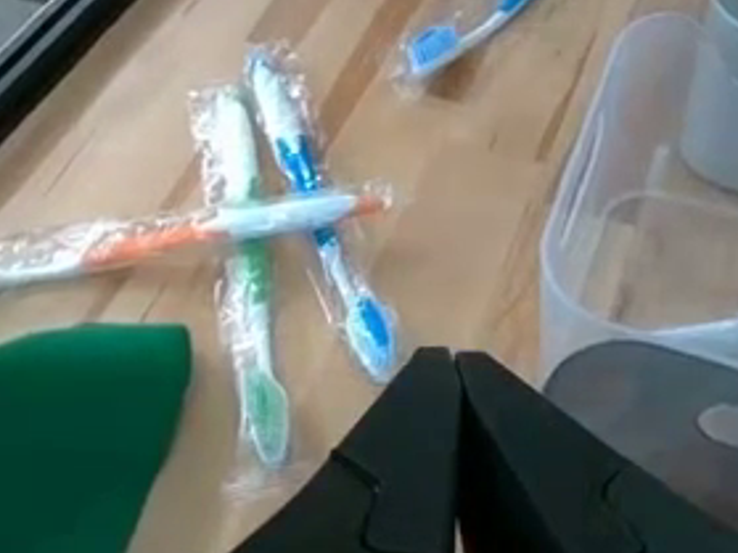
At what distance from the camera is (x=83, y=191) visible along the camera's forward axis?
0.368 metres

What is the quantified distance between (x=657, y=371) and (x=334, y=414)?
119 millimetres

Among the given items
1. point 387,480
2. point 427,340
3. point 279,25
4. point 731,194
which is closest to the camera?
point 387,480

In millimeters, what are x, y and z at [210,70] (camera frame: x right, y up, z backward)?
(-77, 100, -412)

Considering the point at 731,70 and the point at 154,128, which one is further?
the point at 154,128

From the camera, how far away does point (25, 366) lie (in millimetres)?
266

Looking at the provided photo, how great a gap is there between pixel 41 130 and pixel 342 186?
0.474ft

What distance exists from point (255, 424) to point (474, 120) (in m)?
0.176

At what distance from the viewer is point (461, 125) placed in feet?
1.257

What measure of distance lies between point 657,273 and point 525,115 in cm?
9.9

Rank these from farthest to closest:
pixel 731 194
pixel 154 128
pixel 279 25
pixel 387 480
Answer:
pixel 279 25, pixel 154 128, pixel 731 194, pixel 387 480

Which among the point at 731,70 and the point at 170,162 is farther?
the point at 170,162

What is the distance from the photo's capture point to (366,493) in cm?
6.9

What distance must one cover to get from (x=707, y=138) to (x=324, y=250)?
15.7 centimetres

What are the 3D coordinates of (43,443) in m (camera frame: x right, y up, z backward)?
(-0.100, -0.051, -0.265)

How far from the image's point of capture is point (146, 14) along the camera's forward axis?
1.442 feet

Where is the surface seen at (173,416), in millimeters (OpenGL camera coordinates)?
(-67, -48, -293)

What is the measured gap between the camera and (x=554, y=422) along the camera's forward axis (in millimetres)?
83

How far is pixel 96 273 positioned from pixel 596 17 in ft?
0.885

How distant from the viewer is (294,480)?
28.6 centimetres

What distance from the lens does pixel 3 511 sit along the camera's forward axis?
0.836 feet

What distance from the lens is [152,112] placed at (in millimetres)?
396
